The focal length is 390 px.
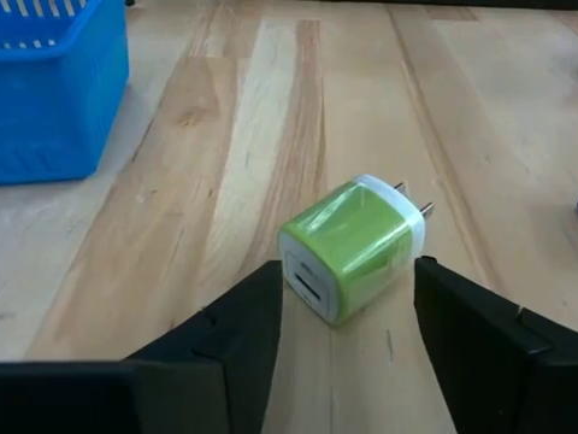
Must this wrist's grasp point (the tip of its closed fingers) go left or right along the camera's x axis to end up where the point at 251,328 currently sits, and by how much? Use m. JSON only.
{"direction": "left", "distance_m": 0.026}

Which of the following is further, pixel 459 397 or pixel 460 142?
pixel 460 142

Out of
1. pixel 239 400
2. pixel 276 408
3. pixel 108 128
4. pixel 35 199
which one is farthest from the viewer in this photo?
pixel 108 128

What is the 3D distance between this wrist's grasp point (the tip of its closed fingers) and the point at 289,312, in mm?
26

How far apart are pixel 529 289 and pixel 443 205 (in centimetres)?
4.4

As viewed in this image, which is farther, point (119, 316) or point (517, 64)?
point (517, 64)

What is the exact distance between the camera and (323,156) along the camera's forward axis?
0.575 feet

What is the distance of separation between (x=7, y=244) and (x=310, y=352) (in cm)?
11.1

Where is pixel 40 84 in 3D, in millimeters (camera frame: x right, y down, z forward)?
(-77, -41, 127)

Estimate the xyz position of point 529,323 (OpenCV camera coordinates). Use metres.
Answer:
(0.042, 0.019, 0.065)

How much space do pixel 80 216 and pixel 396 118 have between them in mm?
148

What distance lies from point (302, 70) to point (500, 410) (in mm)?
209

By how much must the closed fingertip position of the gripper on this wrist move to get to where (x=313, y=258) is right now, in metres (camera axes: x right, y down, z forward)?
(-0.012, -0.007, -0.005)

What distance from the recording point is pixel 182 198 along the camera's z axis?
0.158 m

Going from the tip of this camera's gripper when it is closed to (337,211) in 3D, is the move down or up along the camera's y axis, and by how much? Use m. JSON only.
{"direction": "up", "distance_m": 0.019}

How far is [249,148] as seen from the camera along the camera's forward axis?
179 millimetres

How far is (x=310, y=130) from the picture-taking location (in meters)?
0.189

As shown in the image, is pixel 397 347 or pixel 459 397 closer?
pixel 459 397

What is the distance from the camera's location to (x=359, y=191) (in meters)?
0.115

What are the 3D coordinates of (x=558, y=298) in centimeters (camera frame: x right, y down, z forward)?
(8.8, 2.7, 12.2)

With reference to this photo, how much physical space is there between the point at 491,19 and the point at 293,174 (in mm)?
248

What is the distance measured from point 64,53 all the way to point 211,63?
12.8cm

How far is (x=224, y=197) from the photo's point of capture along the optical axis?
158mm

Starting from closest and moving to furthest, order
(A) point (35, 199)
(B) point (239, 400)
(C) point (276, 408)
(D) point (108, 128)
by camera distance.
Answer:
(B) point (239, 400), (C) point (276, 408), (A) point (35, 199), (D) point (108, 128)

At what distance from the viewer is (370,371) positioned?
0.108 m

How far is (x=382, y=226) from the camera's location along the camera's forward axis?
10.6cm

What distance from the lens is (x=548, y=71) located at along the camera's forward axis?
23.3cm
